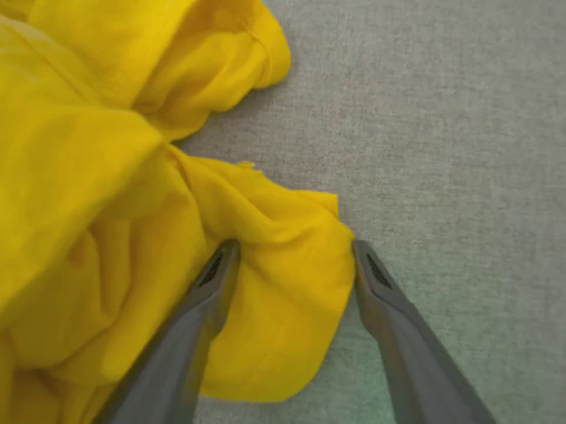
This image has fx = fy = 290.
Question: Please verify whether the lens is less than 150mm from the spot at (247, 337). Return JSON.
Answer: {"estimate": true}

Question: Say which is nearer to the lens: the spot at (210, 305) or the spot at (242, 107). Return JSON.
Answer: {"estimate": "spot at (210, 305)"}

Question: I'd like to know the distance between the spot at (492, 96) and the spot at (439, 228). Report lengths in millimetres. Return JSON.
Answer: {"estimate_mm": 58}

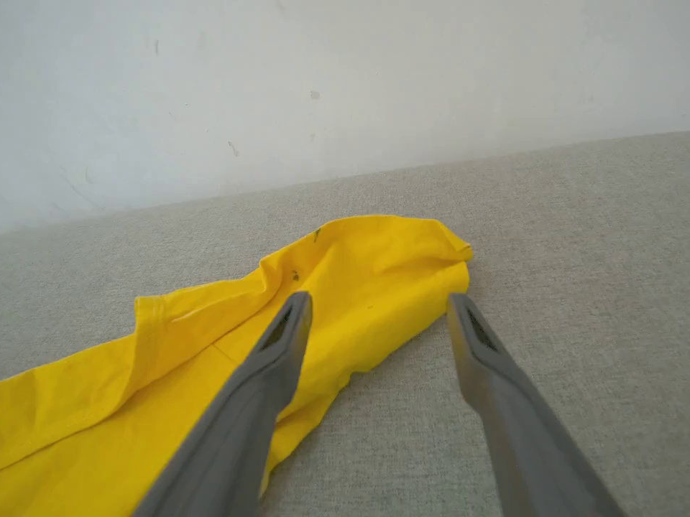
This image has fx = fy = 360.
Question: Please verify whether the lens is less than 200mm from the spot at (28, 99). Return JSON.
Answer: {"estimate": false}

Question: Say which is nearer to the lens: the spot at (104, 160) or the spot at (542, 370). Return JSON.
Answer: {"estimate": "spot at (542, 370)"}

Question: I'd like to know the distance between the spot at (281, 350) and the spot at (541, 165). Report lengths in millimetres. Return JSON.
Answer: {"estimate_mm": 299}

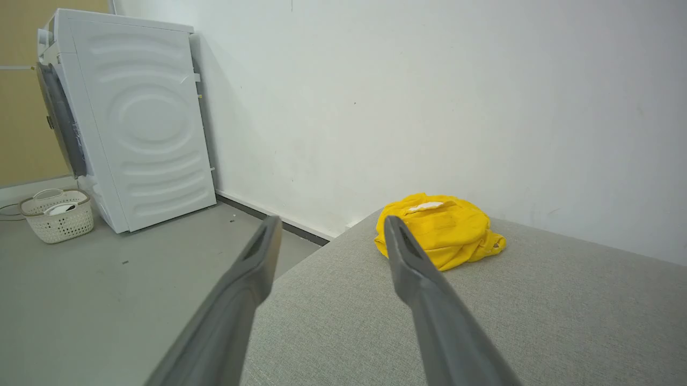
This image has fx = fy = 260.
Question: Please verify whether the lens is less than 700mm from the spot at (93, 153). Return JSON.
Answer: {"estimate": false}

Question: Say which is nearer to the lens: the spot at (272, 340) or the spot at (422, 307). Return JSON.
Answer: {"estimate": "spot at (422, 307)"}

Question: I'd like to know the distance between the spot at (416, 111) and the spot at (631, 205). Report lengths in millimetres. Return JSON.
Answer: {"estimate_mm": 490}

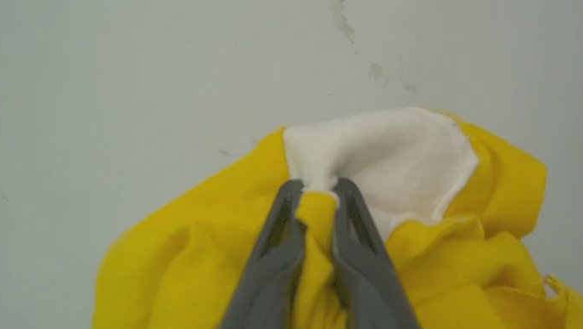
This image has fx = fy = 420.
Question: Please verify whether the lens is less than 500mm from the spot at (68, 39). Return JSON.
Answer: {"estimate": true}

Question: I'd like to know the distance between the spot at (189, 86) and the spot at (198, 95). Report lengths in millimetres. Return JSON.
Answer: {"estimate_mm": 11}

